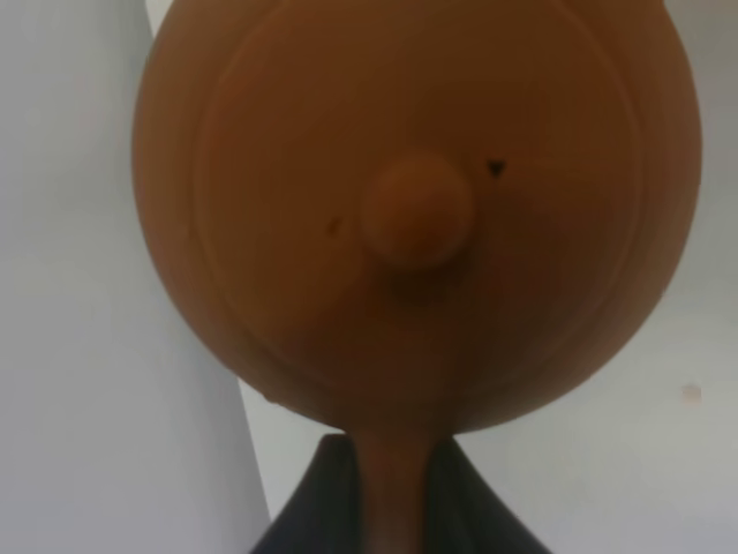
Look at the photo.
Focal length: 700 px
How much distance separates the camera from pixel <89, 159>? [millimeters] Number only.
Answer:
248
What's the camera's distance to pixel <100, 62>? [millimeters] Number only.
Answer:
235
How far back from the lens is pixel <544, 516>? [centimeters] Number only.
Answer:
26.4
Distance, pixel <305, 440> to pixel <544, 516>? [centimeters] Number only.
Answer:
9.4
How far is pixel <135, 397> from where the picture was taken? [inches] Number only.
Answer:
11.0
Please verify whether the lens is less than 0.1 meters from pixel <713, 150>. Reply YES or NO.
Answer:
NO
